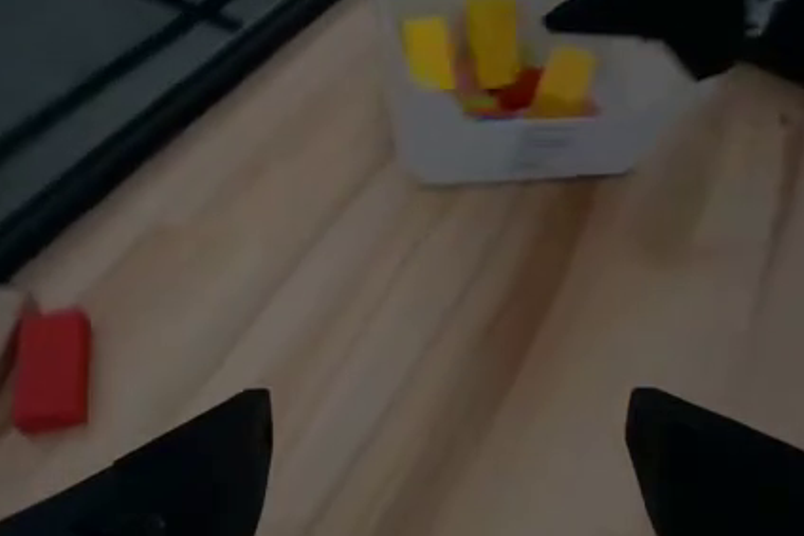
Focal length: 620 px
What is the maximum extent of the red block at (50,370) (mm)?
approximately 63 millimetres

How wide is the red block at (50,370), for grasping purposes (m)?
approximately 0.035 metres

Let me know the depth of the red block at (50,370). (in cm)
approximately 30.3 centimetres

